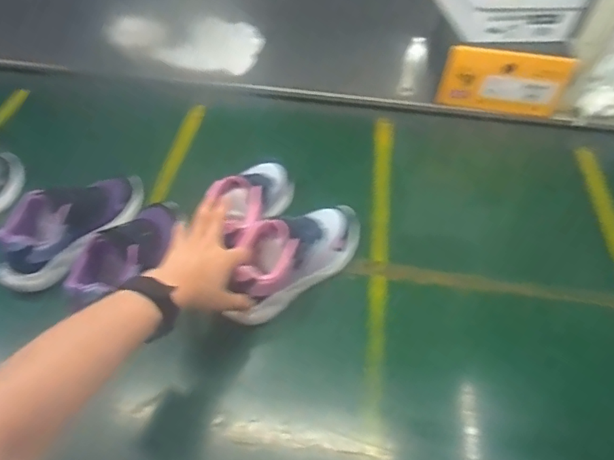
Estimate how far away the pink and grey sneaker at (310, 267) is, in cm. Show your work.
Opposite edges: (223, 314), (358, 219)
Real span parallel to the image plane: about 21.4 cm
Span in pixels = sqrt((358 - 223)^2 + (314 - 219)^2) = 165 px
Focal length: about 490 px
Depth = focal length * real span / span in pixels = 490 * 21.4 / 165 = 63.6 cm
